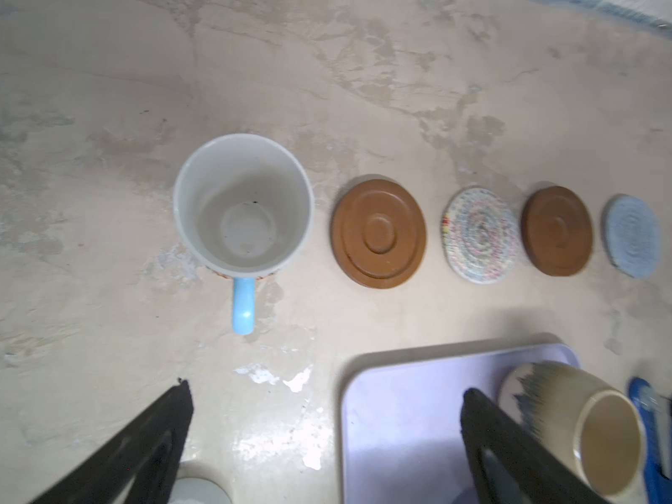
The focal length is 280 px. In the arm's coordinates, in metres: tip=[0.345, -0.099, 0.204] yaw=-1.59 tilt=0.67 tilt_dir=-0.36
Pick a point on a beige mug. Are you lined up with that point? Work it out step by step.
Beige mug: at (580, 417)
Going straight down, the gripper lands at: (279, 332)
Offset right in the picture ≈ 0.236 m
Offset up in the picture ≈ -0.059 m
Picture right, in the arm's axes = (cos(yaw), sin(yaw)) = (cos(-1.59), sin(-1.59)) = (-0.019, -1.000)
Picture up, in the arm's axes = (-sin(yaw), cos(yaw)) = (1.000, -0.019)
Move = offset right · picture right + offset up · picture up = 0.236 · (-0.019, -1.000) + (-0.059) · (1.000, -0.019) = (-0.063, -0.235) m
Target = tip + move = (0.345, -0.099) + (-0.063, -0.235) = (0.282, -0.334) m
Distance to move = √((-0.063)² + (-0.235)²) = 0.243 m
Lined up (within 0.02 m)? 0.243 ≥ 0.02, so no
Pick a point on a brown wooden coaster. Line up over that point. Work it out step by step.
Brown wooden coaster: at (378, 221)
Going straight down, the gripper lands at: (279, 332)
Offset right in the picture ≈ 0.100 m
Offset up in the picture ≈ 0.105 m
Picture right, in the arm's axes = (cos(yaw), sin(yaw)) = (cos(-1.59), sin(-1.59)) = (-0.019, -1.000)
Picture up, in the arm's axes = (-sin(yaw), cos(yaw)) = (1.000, -0.019)
Move = offset right · picture right + offset up · picture up = 0.100 · (-0.019, -1.000) + 0.105 · (1.000, -0.019) = (0.103, -0.102) m
Target = tip + move = (0.345, -0.099) + (0.103, -0.102) = (0.448, -0.201) m
Distance to move = √(0.103² + (-0.102)²) = 0.145 m
Lined up before moving (within 0.02 m)? 0.145 ≥ 0.02, so no
